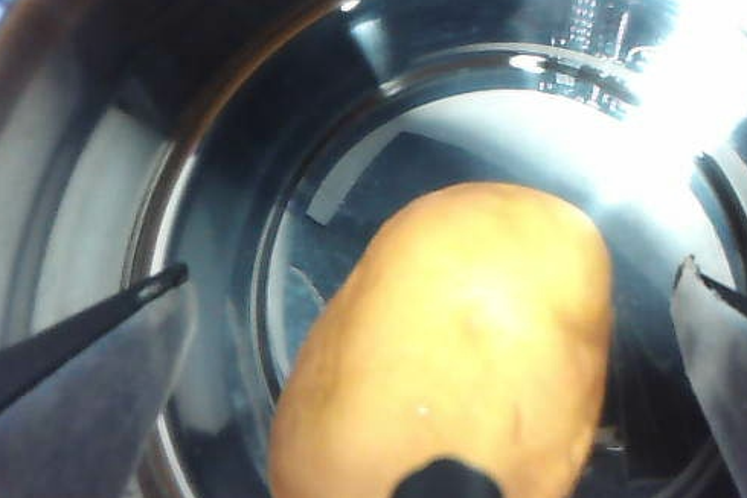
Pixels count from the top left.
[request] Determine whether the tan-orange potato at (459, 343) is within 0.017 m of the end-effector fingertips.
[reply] no
